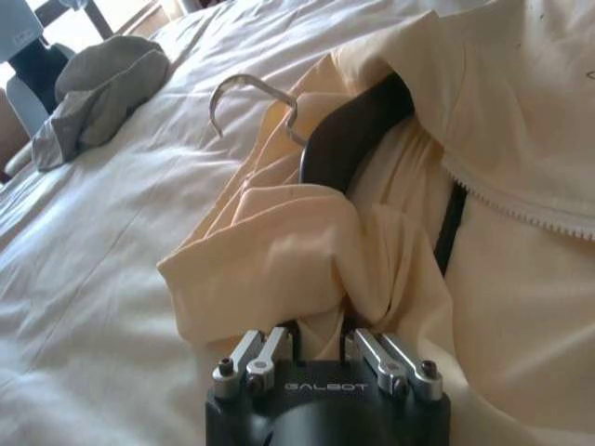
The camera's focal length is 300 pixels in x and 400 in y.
(1) checking depth order, the spot at pixel 470,220 or the spot at pixel 64,167 nearer the camera?
Solution: The spot at pixel 470,220
(2) From the camera's point of view, is the spot at pixel 300,285 or the spot at pixel 88,155 farther away?
Solution: The spot at pixel 88,155
(3) please estimate depth for the spot at pixel 272,309
I need it in m. Roughly is fine.
Solution: Approximately 0.18 m
(4) Could you figure out which of the spot at pixel 271,338 and the spot at pixel 91,367 is farther away?
Solution: The spot at pixel 91,367
